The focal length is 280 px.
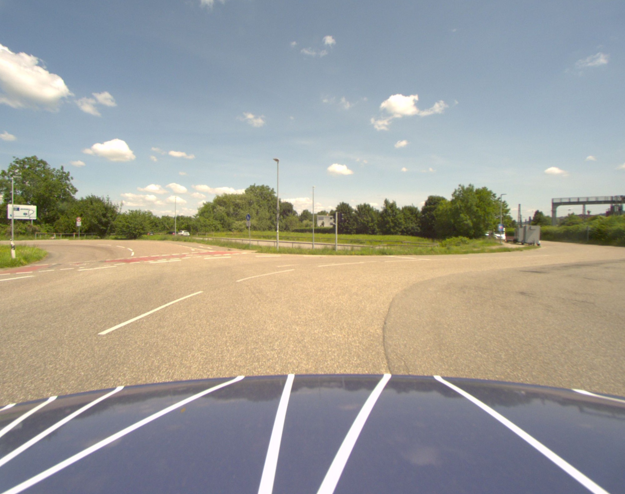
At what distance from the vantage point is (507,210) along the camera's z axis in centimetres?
5657

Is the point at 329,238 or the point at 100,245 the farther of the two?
the point at 329,238

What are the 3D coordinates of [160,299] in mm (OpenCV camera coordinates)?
(-3868, 1311, 6973)

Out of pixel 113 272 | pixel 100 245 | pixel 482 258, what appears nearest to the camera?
pixel 113 272

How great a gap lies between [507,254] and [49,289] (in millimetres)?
26761

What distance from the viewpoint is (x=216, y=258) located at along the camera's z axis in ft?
53.8

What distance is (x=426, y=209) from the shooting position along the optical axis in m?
70.6

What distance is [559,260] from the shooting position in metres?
18.2

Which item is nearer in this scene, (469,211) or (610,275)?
(610,275)

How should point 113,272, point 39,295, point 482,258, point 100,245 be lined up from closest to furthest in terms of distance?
point 39,295 → point 113,272 → point 482,258 → point 100,245

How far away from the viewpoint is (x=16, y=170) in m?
46.1

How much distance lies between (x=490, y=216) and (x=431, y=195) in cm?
2514

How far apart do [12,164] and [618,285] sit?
75828 mm

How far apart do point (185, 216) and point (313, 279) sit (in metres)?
72.1

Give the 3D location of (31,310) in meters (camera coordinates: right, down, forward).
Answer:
(-6.33, 1.42, 6.00)

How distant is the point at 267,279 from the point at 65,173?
65.4 m

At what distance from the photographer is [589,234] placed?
47.9 metres

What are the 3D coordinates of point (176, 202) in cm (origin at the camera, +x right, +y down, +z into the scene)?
(-2441, -800, 4874)

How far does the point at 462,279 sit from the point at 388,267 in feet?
11.3

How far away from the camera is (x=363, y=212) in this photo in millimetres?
80744

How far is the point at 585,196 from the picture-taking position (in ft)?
221

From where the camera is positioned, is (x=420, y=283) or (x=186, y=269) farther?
(x=186, y=269)

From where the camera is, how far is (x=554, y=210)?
69.3 metres
